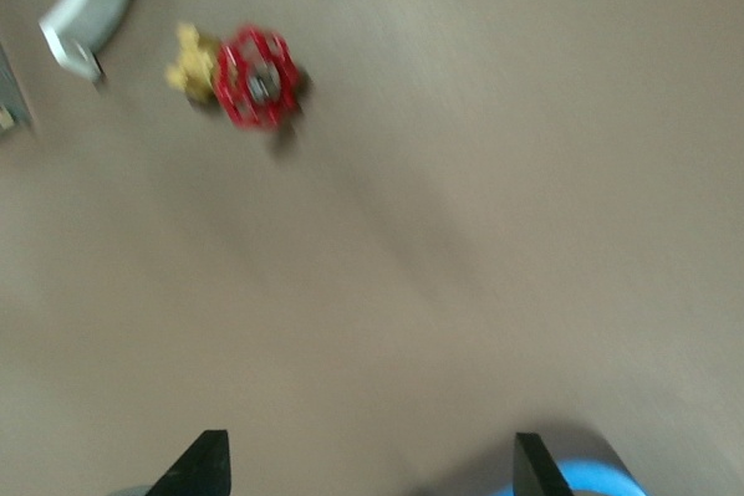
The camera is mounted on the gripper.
For alignment with the curved white plastic strip, what lateral step should the arm take? Round it.
Answer:
left by 18 centimetres
Tell me the along-axis distance from the gripper's tips to the curved white plastic strip. Round it.
Answer:
14 centimetres
What's the vertical misalignment between the gripper heading and the curved white plastic strip, seen in the wrist cam? Round it.
Answer:
up by 21 centimetres
